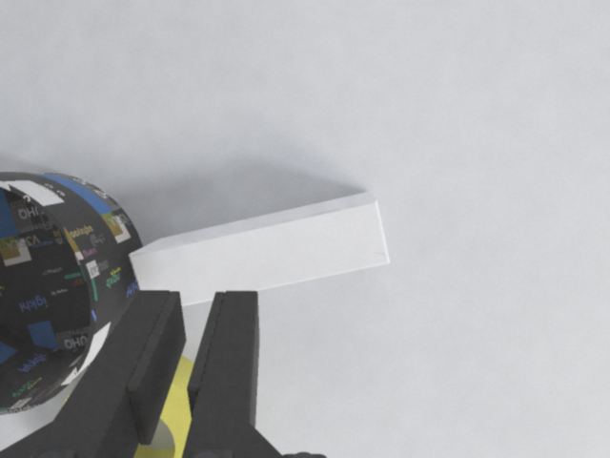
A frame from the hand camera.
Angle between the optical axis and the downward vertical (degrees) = 11°
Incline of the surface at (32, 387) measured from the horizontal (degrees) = 87°
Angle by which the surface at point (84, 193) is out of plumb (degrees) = 4°
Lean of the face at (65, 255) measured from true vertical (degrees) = 90°
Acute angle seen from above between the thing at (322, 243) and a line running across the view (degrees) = 13°
